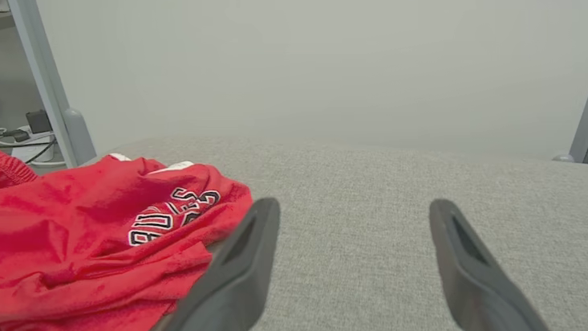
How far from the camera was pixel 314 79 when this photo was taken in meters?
0.70

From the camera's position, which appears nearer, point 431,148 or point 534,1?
point 534,1

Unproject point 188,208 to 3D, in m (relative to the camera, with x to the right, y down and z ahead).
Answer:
(-0.068, 0.029, 0.274)

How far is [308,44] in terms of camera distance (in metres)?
0.67

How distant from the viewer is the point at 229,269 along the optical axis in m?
0.08

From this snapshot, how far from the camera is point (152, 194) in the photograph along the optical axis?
0.28 metres

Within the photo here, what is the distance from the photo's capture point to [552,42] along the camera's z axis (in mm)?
546

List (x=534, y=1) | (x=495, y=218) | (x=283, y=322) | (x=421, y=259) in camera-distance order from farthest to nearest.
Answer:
1. (x=534, y=1)
2. (x=495, y=218)
3. (x=421, y=259)
4. (x=283, y=322)

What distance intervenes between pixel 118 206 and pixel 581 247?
30.6cm

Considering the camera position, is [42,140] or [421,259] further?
[42,140]

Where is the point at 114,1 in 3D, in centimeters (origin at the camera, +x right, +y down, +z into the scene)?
(-30.4, -28.2, 74.5)

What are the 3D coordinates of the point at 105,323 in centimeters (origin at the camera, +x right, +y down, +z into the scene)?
(-9.5, 8.1, 21.4)

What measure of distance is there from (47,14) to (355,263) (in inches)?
31.87

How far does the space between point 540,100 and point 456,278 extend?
647 millimetres

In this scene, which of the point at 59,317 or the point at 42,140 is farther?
the point at 42,140

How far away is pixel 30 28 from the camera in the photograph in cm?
85.2

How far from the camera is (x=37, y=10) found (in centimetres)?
80.8

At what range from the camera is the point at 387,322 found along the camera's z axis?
0.20m

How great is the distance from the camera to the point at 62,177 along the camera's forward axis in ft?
1.09

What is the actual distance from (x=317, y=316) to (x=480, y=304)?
0.16 metres

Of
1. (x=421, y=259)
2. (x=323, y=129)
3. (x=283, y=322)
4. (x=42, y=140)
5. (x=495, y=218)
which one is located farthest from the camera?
(x=42, y=140)

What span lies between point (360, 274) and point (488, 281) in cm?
17.2

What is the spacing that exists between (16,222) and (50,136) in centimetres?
117.9
